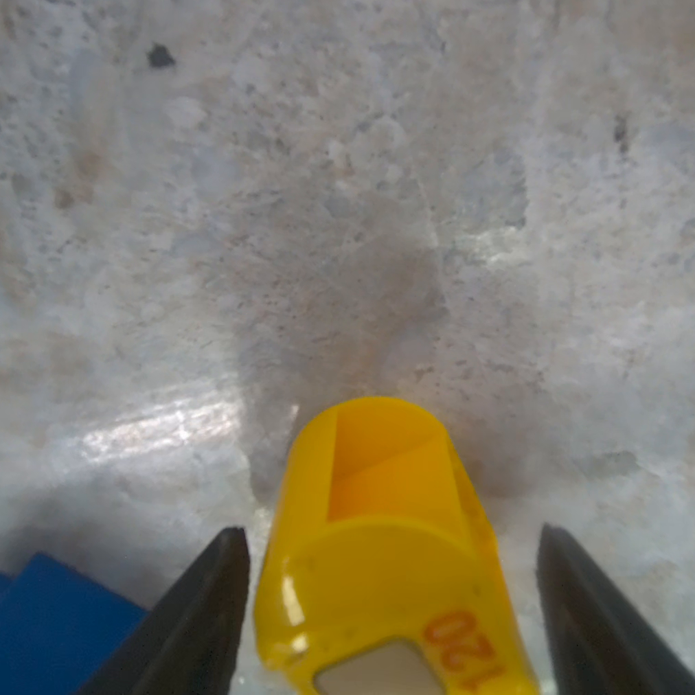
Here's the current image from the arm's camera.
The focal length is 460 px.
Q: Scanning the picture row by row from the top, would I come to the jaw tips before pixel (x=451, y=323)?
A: No.
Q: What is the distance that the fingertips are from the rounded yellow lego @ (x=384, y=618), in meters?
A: The rounded yellow lego @ (x=384, y=618) is 0.019 m away.
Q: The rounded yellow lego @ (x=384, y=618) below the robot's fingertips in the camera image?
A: Yes.
